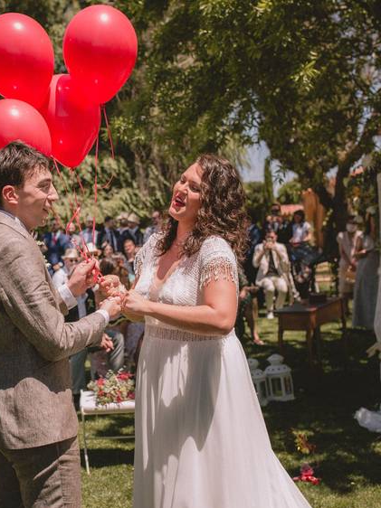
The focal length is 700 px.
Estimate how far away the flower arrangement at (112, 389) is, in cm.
556.6
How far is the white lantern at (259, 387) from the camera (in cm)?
727.0
